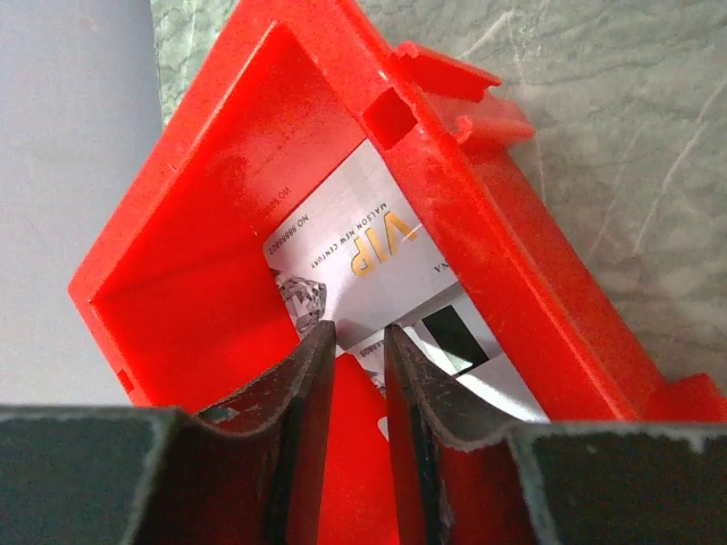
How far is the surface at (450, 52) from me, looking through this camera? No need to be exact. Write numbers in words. Thirteen centimetres
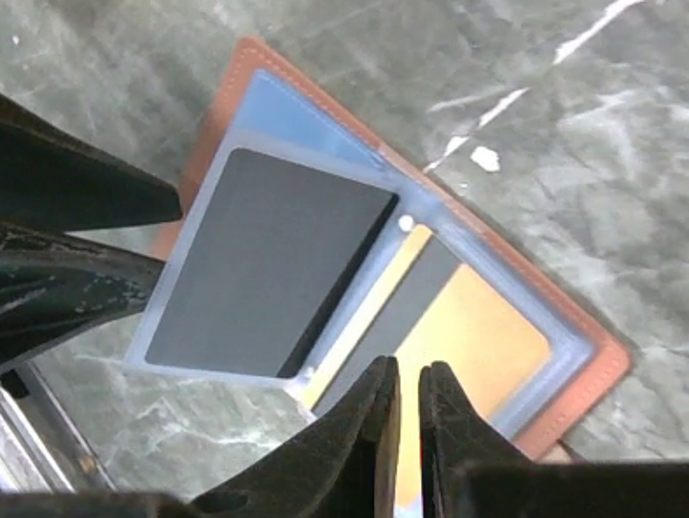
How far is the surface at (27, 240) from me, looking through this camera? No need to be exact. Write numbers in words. Nineteen centimetres
